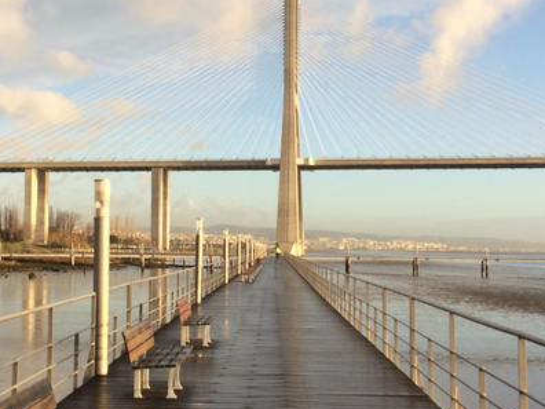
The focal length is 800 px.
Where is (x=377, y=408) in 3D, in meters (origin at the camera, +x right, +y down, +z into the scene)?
(0.92, 1.78, 7.13)

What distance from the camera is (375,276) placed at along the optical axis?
65301mm

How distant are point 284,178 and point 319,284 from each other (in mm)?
34257

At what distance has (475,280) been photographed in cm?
6652

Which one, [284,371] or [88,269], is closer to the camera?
[284,371]

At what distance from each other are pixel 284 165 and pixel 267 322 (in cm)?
4344

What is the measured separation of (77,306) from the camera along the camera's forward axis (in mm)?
35097

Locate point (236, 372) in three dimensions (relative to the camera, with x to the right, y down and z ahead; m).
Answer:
(-0.41, 1.89, 9.10)

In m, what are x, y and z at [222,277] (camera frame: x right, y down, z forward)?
(-1.77, 2.55, 28.17)

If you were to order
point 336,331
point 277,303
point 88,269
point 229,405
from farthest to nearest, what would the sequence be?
point 88,269
point 277,303
point 336,331
point 229,405

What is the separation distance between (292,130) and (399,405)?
168 feet

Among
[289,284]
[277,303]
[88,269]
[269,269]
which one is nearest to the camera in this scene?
[277,303]

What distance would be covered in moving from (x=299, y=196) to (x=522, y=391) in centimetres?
5552

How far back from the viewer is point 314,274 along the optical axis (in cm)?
2742

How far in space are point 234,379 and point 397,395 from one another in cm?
181

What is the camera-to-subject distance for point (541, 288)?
5719 centimetres

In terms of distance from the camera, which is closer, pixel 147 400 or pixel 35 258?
pixel 147 400

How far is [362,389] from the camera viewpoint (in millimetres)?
8077

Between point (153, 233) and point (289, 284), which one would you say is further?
point (153, 233)

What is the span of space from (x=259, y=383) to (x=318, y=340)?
154 inches

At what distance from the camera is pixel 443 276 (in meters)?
73.0

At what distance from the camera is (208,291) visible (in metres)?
23.0

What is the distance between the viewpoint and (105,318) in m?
8.31
